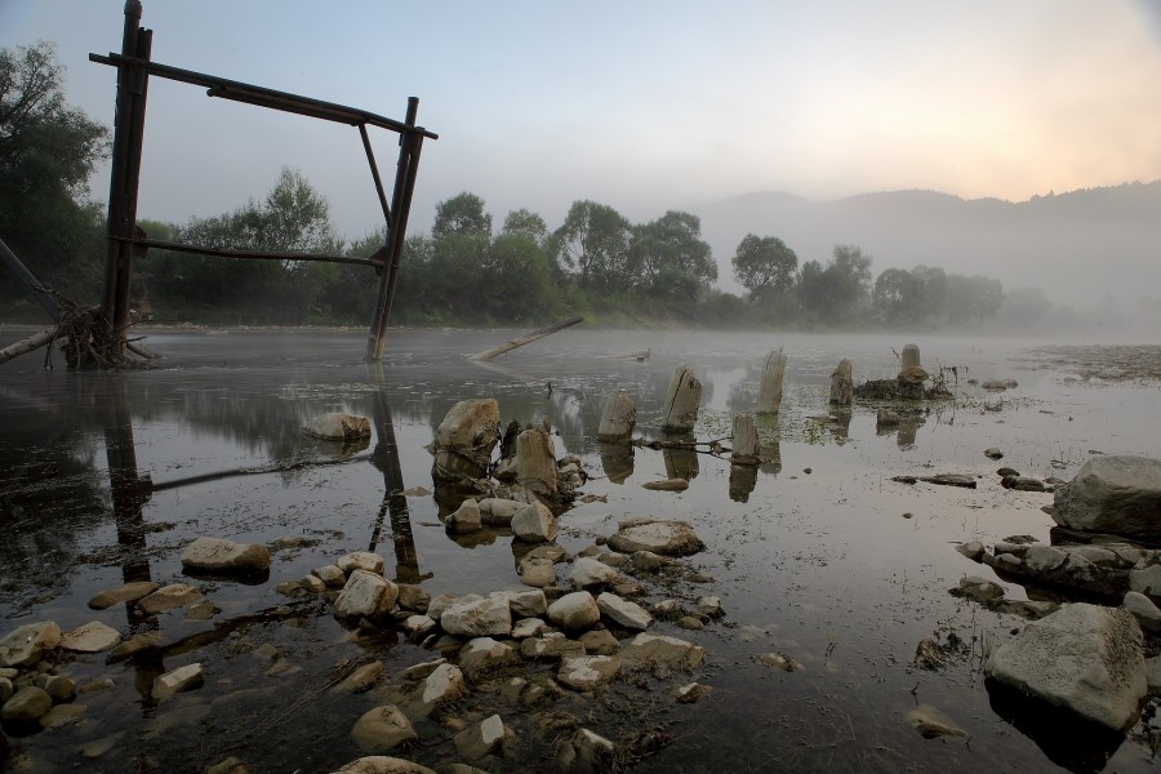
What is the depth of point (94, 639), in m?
3.717
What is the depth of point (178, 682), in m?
3.360
